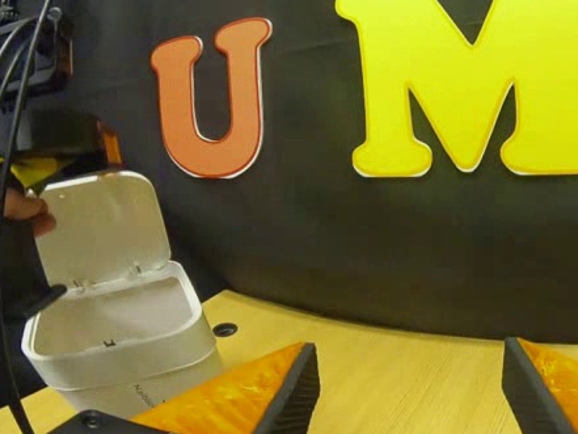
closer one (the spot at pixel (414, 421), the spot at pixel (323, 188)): The spot at pixel (414, 421)
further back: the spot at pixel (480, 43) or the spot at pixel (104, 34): The spot at pixel (104, 34)
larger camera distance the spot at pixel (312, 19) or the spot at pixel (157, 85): The spot at pixel (157, 85)
